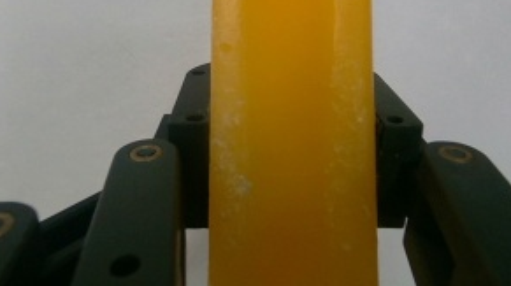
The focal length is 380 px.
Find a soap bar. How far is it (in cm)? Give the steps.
Location: (292, 221)
Edge pixels: (211, 103), (373, 103)
Size in the image = 373 - 211 = 162 px
Real size ~ 3.3 cm
Depth = focal length * real size / size in the image = 380 * 3.3 / 162 = 7.7 cm
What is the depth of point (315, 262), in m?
0.07
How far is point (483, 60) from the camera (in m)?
0.19
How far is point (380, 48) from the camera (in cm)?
18.6
